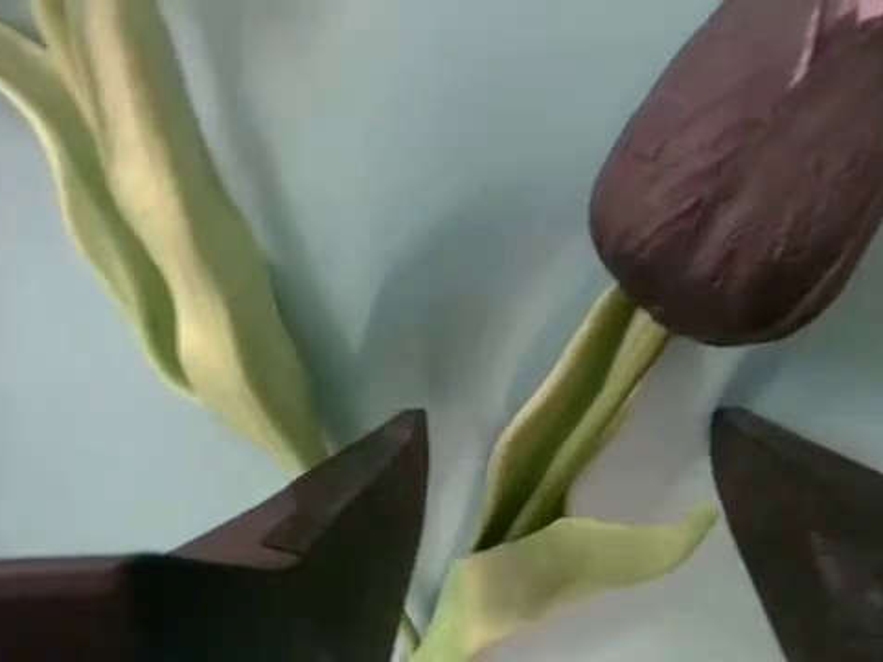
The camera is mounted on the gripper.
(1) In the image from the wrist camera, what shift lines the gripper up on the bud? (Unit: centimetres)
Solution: 1.5 right and 5.0 up
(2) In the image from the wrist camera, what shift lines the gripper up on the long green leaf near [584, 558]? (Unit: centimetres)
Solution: 0.1 left and 1.6 down
